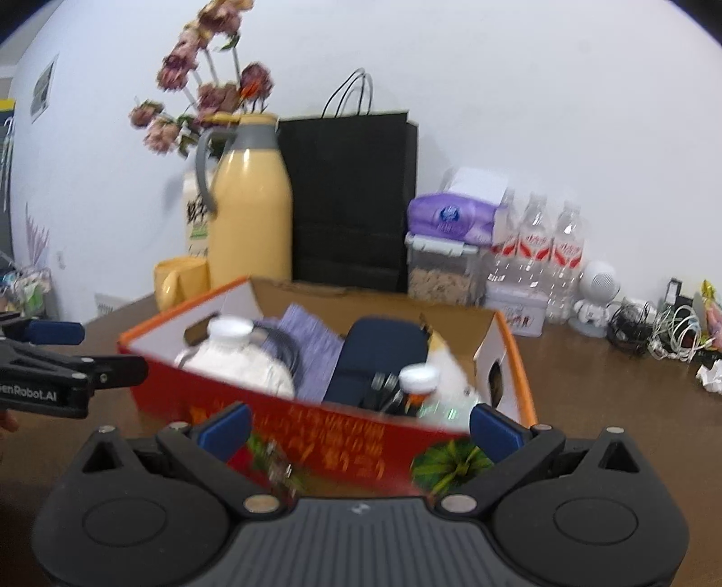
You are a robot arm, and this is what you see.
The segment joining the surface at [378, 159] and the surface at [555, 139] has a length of 13.3 inches.
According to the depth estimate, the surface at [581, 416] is 11.6 inches from the camera.
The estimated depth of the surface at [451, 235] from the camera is 18.5 inches.
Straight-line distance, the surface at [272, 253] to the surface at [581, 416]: 18.3 inches.
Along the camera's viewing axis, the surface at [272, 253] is 19.2 inches out.
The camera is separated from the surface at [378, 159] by 19.3 inches.
